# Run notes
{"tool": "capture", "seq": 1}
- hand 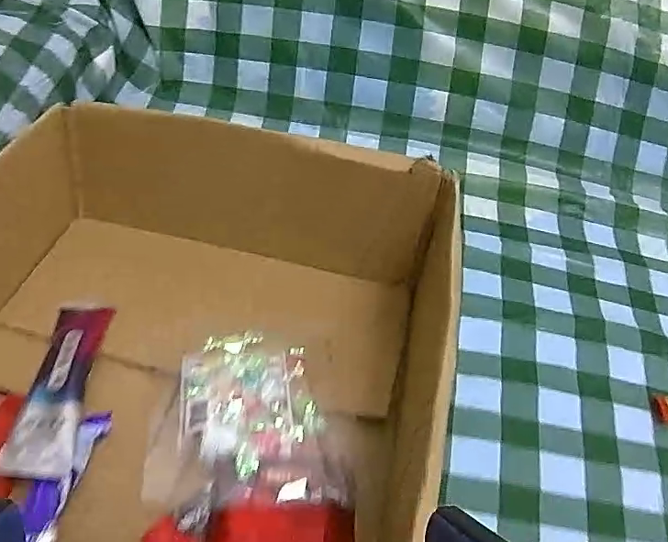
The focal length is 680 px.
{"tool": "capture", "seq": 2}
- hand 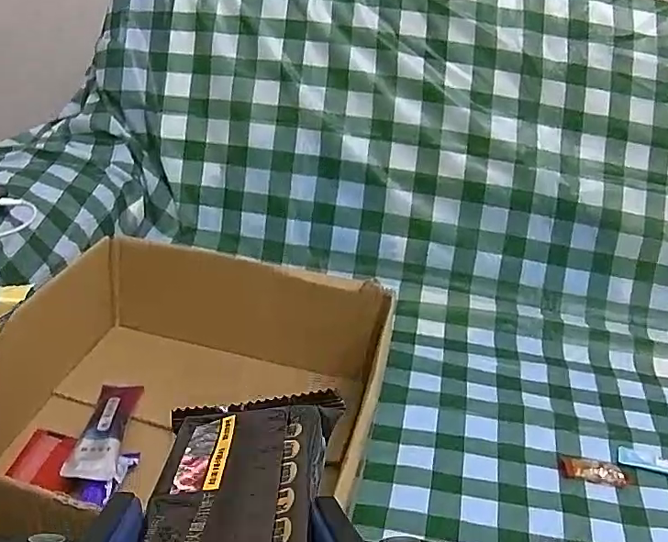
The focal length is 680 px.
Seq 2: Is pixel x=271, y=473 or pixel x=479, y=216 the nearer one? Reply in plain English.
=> Pixel x=271, y=473 is closer.
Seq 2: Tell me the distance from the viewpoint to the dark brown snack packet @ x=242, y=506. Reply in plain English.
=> Around 12.8 centimeters.
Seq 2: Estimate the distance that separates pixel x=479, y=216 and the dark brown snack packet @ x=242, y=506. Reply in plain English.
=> My estimate is 75.8 centimeters.
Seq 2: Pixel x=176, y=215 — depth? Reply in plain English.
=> 90.8 centimeters, roughly.
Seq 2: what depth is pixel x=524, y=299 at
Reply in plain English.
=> I'd say 86.0 centimeters.
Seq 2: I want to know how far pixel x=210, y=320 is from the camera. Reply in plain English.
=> Pixel x=210, y=320 sits about 66.5 centimeters away.
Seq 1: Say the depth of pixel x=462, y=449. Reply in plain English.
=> Somewhere near 42.9 centimeters.
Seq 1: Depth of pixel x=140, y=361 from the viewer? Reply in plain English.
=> It's 41.2 centimeters away.
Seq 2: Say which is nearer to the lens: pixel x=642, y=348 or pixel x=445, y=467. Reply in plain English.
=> Pixel x=445, y=467 is closest.
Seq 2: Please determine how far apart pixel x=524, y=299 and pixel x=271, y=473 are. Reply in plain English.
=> Straight line: 76.3 centimeters.
